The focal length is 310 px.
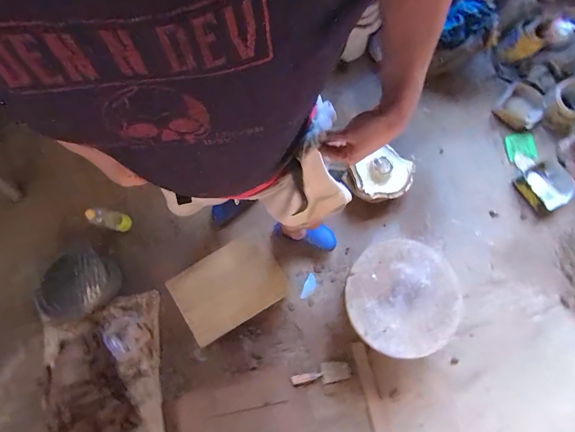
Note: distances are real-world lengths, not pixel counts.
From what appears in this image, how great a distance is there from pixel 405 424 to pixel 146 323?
1209 mm

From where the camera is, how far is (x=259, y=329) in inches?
54.23

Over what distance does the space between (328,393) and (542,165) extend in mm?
1505

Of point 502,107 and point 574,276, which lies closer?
point 574,276

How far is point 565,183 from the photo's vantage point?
57.42 inches

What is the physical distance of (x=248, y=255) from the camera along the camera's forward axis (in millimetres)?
1421

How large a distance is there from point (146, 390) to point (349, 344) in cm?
89.8

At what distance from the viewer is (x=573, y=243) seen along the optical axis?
1.42 m

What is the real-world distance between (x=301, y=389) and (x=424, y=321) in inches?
23.58

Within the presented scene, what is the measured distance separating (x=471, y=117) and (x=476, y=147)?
6.15 inches

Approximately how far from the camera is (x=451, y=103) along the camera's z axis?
1614 millimetres

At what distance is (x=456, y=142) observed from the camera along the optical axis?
1.58 meters

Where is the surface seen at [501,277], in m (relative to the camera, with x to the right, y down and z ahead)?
(0.951, 0.272, 1.387)

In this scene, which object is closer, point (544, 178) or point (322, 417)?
point (322, 417)

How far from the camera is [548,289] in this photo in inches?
54.78

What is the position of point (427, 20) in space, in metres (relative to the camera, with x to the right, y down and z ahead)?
(0.178, -0.247, 0.396)

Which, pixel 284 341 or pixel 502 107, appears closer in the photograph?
pixel 284 341

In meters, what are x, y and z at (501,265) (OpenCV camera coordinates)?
(0.958, 0.221, 1.400)

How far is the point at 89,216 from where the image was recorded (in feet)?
3.97

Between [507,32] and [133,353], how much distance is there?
237.2 cm

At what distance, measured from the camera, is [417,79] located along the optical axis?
0.43m
